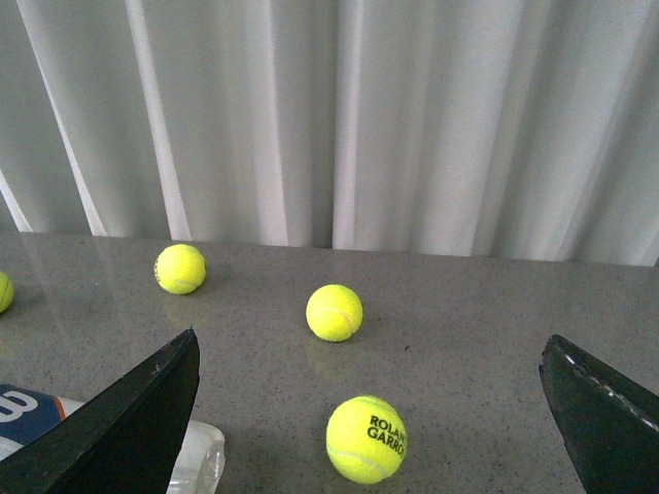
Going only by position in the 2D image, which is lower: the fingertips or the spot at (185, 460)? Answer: the spot at (185, 460)
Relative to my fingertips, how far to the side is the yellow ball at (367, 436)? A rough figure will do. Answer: 2cm to the right
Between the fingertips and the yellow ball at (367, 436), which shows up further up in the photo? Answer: the fingertips
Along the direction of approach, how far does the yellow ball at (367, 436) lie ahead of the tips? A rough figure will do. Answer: 13cm
